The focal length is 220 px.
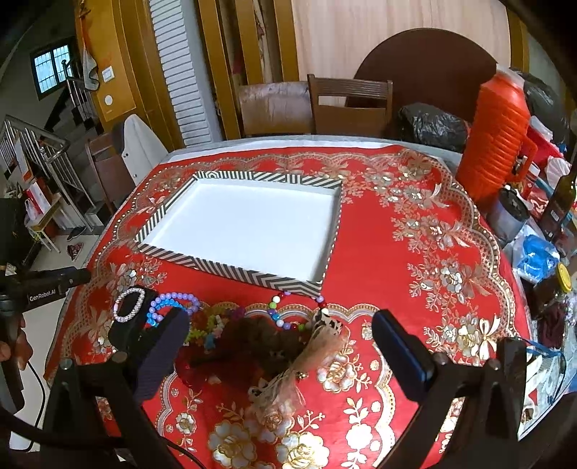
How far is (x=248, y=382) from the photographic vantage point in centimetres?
21.9

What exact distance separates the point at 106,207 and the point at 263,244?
7.639ft

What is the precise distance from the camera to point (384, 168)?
0.475 m

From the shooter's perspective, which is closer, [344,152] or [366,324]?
[366,324]

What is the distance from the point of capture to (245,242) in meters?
0.356

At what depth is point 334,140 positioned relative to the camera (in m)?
0.594

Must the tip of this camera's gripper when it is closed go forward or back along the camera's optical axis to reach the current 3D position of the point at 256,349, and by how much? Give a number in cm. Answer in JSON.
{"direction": "forward", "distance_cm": 9.8}

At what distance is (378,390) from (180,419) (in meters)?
0.238

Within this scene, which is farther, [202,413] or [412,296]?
[412,296]

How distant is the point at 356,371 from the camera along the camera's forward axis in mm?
214

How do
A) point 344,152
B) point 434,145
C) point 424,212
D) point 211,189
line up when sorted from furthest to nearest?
1. point 434,145
2. point 344,152
3. point 211,189
4. point 424,212

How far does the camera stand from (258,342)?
229 millimetres

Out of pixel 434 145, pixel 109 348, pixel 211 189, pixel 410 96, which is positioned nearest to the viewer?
pixel 109 348

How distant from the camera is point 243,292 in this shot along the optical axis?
0.299 m

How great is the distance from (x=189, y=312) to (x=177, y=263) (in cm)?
9.6

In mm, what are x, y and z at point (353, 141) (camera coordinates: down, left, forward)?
(-312, -224, 579)

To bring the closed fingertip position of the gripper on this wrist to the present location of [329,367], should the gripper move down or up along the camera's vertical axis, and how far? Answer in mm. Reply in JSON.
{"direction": "down", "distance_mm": 102}

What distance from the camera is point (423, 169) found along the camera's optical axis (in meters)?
0.426

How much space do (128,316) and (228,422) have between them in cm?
19.1

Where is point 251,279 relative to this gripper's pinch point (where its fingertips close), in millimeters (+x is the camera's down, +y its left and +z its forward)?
(6, 37, 160)

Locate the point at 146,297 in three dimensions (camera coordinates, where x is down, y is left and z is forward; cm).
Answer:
(7.4, 19.3, 27.6)

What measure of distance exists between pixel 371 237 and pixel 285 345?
22.2cm

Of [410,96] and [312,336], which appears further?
[410,96]

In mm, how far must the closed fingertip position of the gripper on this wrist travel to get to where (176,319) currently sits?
62

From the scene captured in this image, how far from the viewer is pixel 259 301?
0.289 meters

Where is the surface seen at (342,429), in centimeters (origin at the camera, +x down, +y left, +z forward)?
(19.8, -6.9, 17.1)

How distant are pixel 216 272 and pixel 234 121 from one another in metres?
1.036
